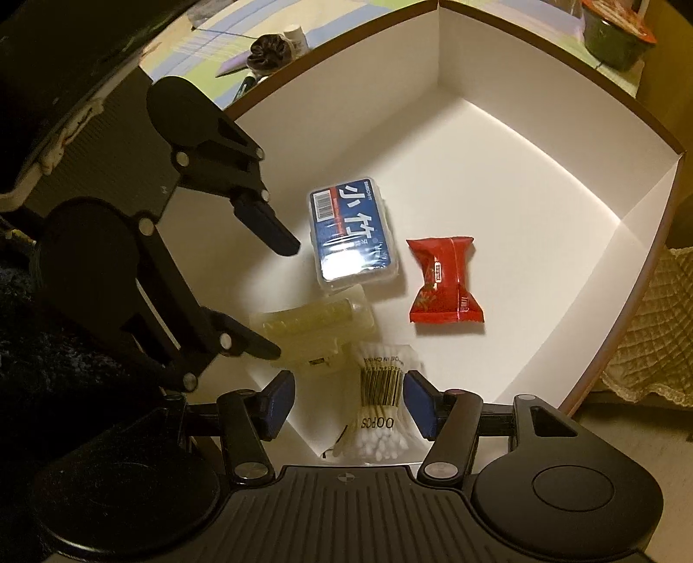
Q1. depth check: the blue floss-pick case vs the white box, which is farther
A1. white box

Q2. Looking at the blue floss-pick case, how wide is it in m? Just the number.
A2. 0.057

